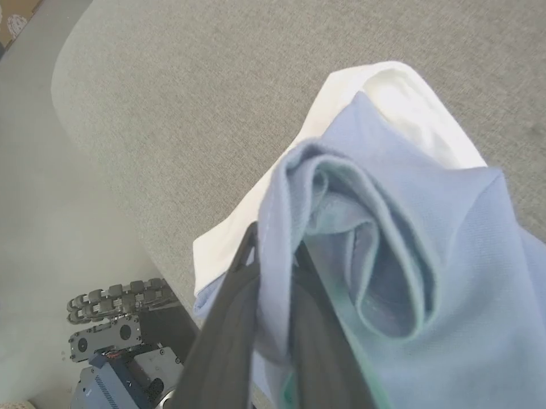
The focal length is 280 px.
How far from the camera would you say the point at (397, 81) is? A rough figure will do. Approx. 16 centimeters.
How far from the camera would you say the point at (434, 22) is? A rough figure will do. Approx. 19 centimeters.
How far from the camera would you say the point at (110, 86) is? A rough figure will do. Approx. 30 centimeters.
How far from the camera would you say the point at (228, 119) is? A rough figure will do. Approx. 23 centimeters.
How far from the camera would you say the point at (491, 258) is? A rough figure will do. Approx. 14 centimeters.
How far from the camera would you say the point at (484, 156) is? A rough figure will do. Approx. 16 centimeters.
